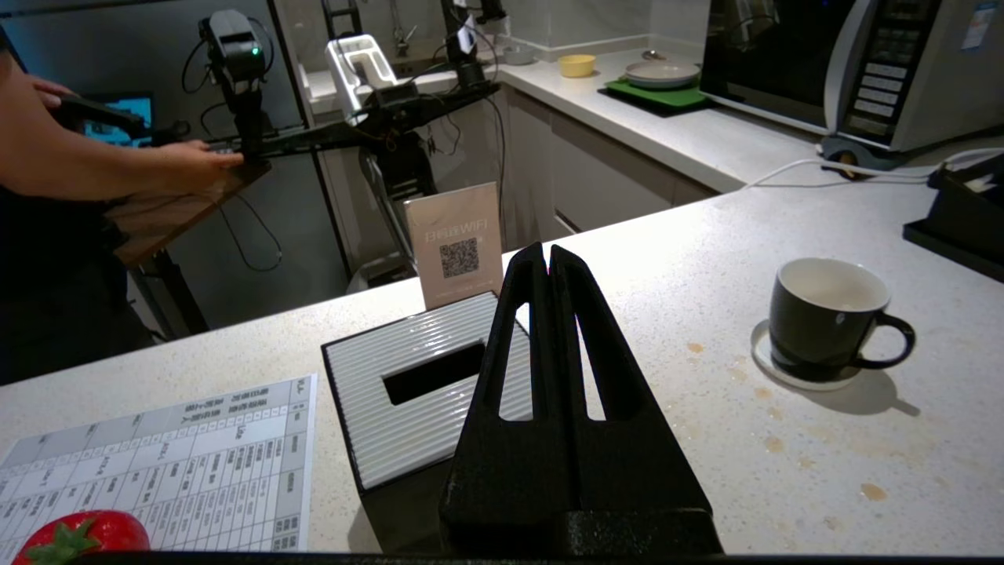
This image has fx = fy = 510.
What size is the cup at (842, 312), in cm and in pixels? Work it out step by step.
Real size: about 11.3 cm
Opposite edges: (842, 262), (842, 380)
Size in the image = 380 - 262 = 118 px
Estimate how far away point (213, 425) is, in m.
0.495
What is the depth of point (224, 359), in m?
0.580
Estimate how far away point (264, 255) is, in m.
1.744
